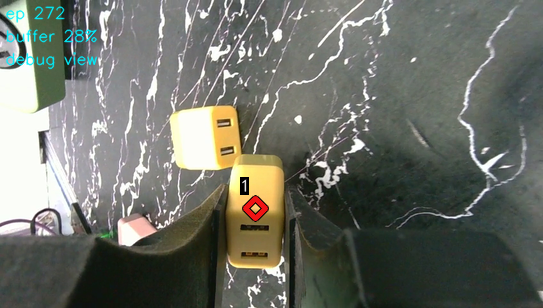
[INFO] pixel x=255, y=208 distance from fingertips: 3 cm
